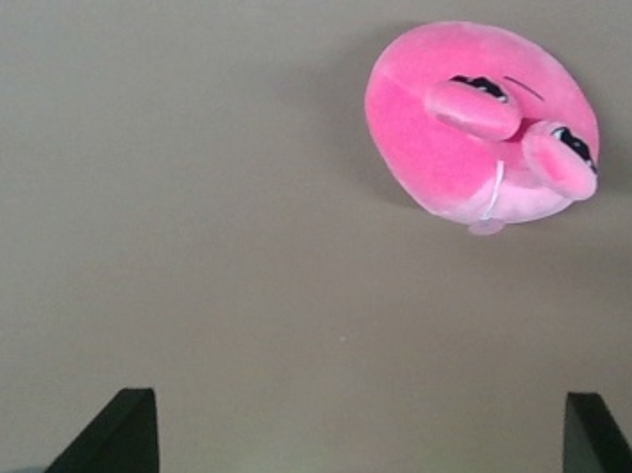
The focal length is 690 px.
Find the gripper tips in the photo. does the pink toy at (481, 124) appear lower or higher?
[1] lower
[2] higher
2
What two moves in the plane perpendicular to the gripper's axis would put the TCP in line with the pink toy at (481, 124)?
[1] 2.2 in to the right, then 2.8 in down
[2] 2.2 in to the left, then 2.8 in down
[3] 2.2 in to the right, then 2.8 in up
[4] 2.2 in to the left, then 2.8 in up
3
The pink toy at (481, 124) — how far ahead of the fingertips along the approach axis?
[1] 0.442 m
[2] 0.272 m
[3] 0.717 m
2
